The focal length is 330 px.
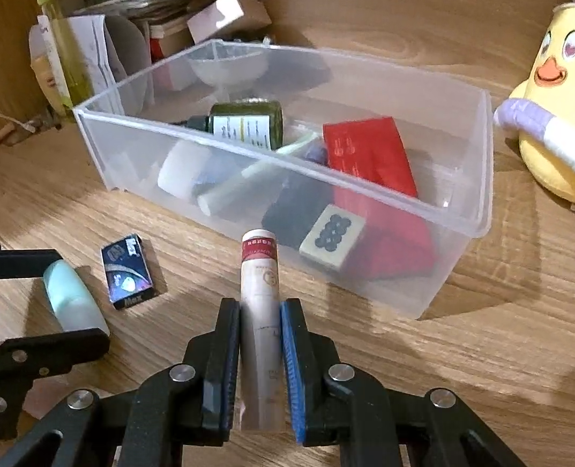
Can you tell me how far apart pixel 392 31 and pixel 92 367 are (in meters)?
0.401

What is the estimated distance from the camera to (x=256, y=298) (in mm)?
119

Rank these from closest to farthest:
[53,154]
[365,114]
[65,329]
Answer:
[65,329]
[365,114]
[53,154]

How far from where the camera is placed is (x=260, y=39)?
0.336 meters

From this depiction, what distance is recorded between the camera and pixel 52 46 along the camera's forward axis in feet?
0.906

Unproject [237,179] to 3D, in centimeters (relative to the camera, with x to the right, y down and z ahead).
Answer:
(-2.4, -2.6, 15.5)

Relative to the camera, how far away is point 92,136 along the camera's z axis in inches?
8.01

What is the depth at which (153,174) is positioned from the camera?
0.648ft

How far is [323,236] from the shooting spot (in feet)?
0.503

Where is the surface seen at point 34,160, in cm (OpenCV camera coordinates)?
(-29.3, -8.6, 29.7)

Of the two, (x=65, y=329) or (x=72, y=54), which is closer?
(x=65, y=329)

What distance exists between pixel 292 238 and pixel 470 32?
305 mm

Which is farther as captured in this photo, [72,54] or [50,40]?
[72,54]

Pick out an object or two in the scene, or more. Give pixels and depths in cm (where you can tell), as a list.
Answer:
- yellow bottle [61, 34]: 27.4 cm
- red cap [259, 247]: 13.6 cm
- clear plastic bin [485, 167]

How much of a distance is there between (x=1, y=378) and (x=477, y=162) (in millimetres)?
235

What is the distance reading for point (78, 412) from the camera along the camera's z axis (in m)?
0.055

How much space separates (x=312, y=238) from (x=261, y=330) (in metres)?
0.061

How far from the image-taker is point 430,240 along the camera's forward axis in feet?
0.388
